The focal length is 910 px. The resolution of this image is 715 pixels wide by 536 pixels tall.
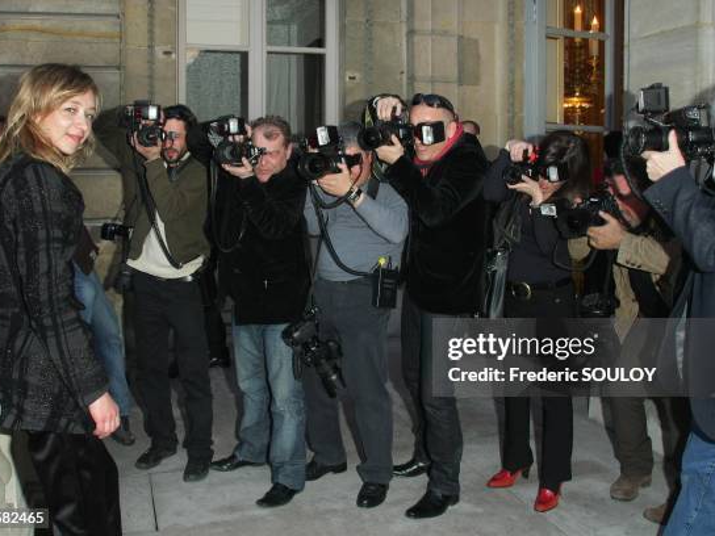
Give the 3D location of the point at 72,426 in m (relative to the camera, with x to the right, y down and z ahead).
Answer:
(-0.79, 0.44, 2.52)

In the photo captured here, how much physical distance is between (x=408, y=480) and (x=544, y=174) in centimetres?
158

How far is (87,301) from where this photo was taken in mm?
4140

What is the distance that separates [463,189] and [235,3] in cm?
464

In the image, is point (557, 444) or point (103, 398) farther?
point (557, 444)

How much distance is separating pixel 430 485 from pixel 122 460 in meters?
1.63

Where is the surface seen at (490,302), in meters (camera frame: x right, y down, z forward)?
(0.60, 0.16, 4.08)

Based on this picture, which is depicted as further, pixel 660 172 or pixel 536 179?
pixel 536 179

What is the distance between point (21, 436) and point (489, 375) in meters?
3.39

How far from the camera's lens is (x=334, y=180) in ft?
12.2

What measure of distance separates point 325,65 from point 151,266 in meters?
3.98

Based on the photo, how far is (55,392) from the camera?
249 cm

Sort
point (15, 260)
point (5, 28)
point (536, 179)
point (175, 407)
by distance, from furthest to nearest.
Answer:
point (5, 28)
point (175, 407)
point (536, 179)
point (15, 260)

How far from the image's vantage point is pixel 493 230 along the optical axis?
13.7ft

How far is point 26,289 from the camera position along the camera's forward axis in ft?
7.83

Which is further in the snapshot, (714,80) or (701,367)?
(714,80)

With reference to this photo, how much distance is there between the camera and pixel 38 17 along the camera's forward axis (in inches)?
273

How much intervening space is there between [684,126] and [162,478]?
2.87 m

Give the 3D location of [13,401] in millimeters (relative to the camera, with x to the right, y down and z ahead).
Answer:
(-938, 364, 2483)

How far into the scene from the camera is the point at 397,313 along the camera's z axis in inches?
313

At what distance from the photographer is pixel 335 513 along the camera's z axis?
3.94m

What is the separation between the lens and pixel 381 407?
4.00m

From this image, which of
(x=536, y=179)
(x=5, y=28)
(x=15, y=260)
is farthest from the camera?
(x=5, y=28)
